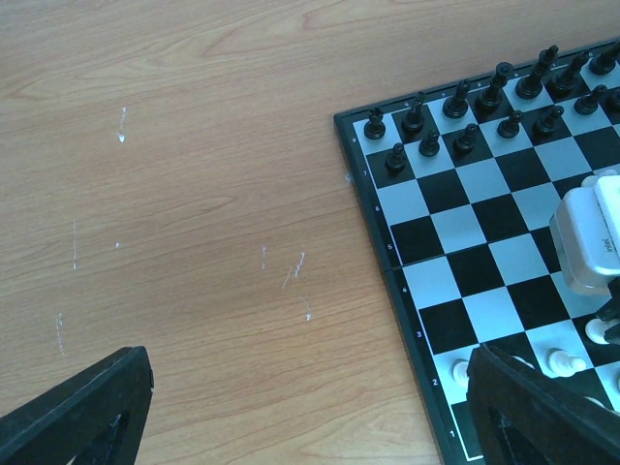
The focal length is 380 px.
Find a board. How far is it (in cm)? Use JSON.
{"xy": [457, 223], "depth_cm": 28.0}
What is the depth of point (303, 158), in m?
0.330
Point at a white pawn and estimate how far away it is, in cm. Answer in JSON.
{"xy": [459, 368], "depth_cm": 24.5}
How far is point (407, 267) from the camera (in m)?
0.274
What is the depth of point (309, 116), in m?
0.344
